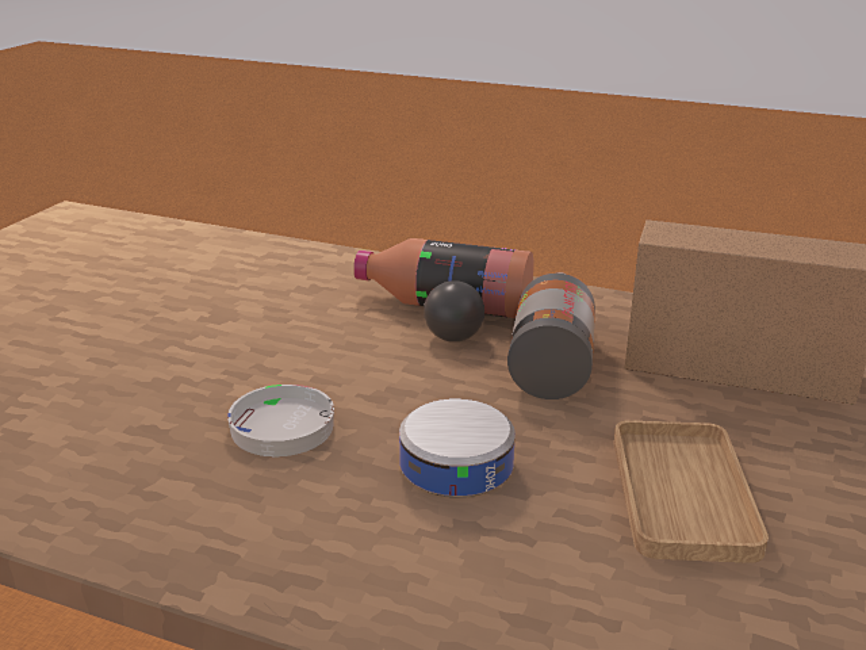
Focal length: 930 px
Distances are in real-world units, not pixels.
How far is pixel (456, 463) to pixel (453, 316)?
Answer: 22 cm.
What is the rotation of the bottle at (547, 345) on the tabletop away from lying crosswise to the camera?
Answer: 80°.
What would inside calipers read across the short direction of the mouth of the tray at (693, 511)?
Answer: 8 cm.
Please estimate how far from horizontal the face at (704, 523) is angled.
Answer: 0°.
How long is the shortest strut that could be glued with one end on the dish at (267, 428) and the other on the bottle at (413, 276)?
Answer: 18 cm.
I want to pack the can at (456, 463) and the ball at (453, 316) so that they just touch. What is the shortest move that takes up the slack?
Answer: 13 cm.
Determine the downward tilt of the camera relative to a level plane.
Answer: 27°.
